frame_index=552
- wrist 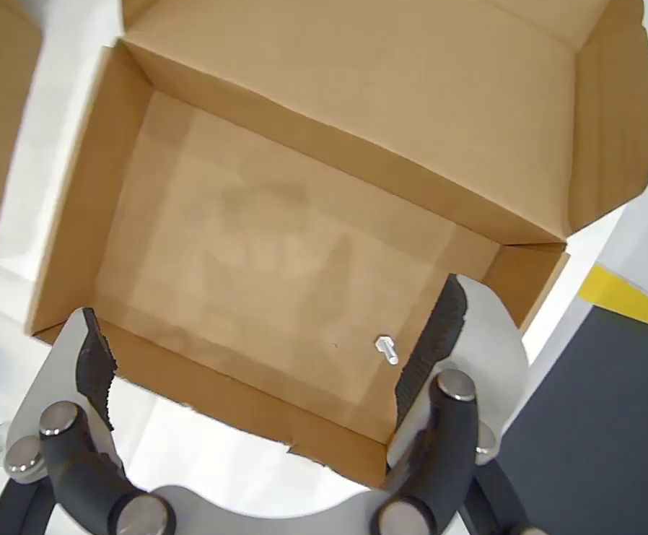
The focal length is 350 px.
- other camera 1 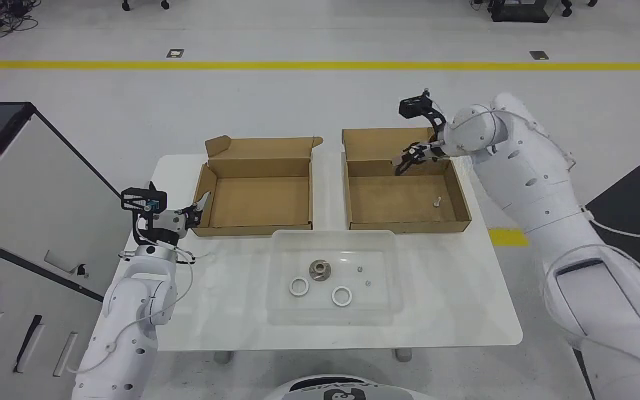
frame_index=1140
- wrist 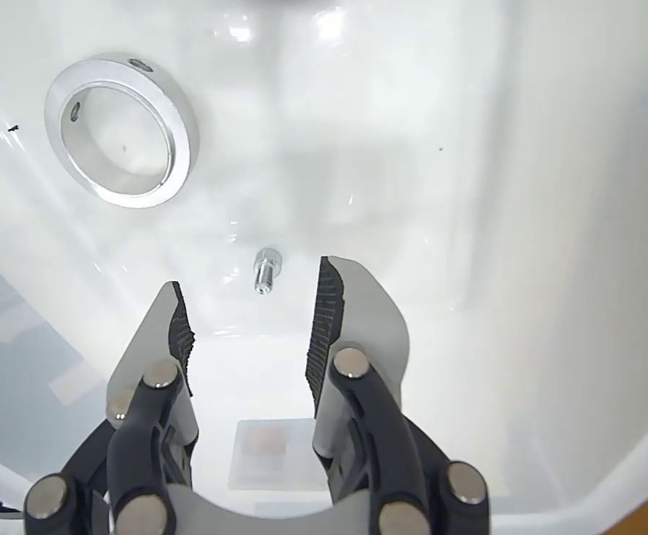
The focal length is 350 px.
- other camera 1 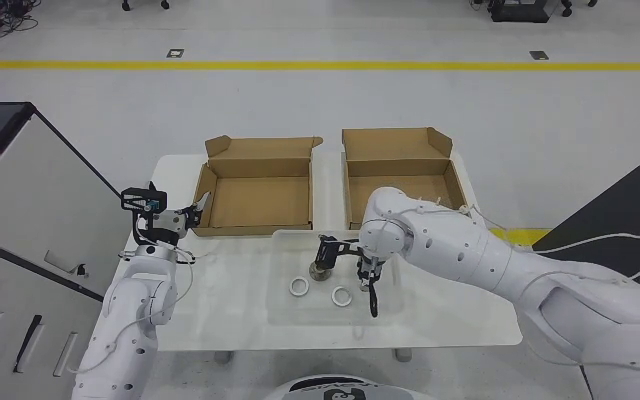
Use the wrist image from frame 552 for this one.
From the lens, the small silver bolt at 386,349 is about 296 millimeters away.
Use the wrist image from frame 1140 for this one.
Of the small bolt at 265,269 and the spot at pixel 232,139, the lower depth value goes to the spot at pixel 232,139.
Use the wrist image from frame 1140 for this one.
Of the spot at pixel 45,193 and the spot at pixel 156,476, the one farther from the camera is the spot at pixel 45,193.
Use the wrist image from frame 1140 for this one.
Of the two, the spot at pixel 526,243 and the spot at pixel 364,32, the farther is the spot at pixel 526,243.
